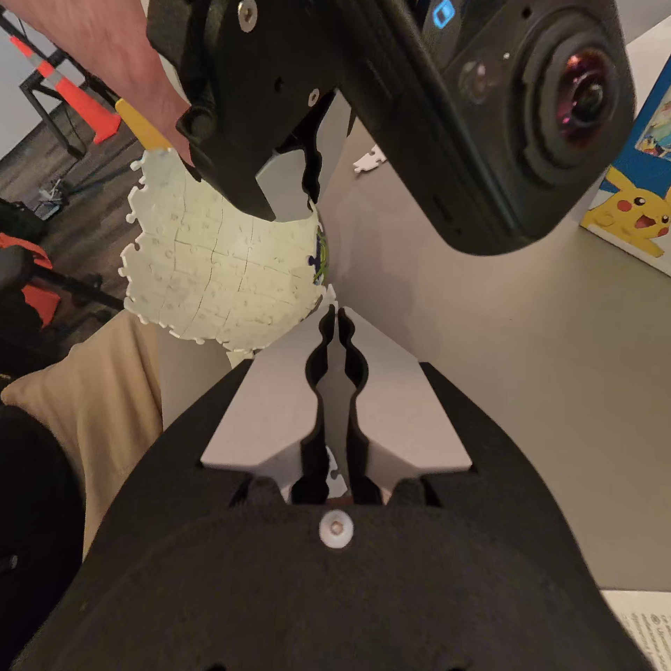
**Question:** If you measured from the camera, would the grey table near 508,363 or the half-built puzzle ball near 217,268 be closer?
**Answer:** The grey table.

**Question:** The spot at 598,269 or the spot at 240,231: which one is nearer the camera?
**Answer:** The spot at 598,269.

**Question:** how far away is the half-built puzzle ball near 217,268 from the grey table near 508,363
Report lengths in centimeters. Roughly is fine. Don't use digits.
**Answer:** Twenty-two centimetres.

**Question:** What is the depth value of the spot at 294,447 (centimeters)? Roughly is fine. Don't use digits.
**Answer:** Seven centimetres.

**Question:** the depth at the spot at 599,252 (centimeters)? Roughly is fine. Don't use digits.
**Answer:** Sixteen centimetres.

